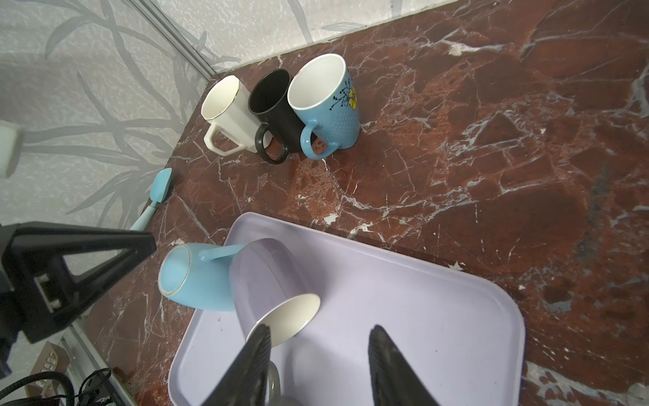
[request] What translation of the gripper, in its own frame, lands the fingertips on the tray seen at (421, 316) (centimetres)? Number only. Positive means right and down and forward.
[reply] [+10.8, +10.9, +9.5]
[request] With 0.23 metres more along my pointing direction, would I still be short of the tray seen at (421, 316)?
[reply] No.
